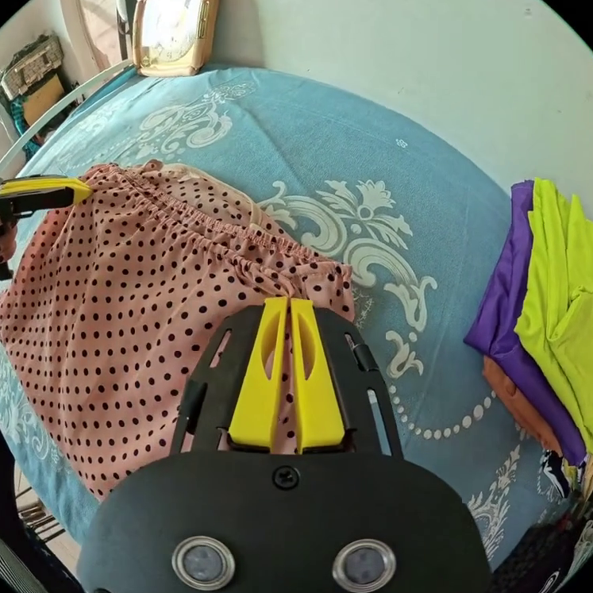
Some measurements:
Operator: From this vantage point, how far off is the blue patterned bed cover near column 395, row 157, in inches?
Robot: Depth: 14.8 in.
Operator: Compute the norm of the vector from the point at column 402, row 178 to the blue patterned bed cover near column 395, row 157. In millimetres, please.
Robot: I'd say 62 mm.
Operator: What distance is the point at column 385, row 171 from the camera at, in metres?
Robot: Close to 0.360 m.
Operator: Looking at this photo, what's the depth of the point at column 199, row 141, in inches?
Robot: Somewhere near 14.5 in.
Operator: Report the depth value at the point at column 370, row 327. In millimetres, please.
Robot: It's 273 mm away.
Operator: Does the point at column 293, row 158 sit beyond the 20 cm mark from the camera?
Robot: Yes
